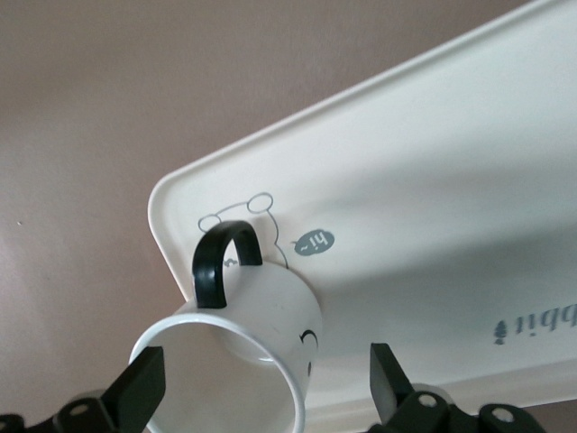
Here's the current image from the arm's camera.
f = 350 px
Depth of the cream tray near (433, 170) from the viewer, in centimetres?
20.2 centimetres.
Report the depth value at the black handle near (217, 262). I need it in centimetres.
17.3 centimetres.
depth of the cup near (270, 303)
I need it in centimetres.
18.9 centimetres.
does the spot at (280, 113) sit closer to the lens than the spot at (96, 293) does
Yep.
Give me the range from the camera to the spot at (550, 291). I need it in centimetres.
20.3 centimetres.
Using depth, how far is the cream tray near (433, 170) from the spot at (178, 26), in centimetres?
17.9 centimetres.
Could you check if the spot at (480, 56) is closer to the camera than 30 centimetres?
Yep.
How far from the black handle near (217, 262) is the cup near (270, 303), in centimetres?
3.8 centimetres.
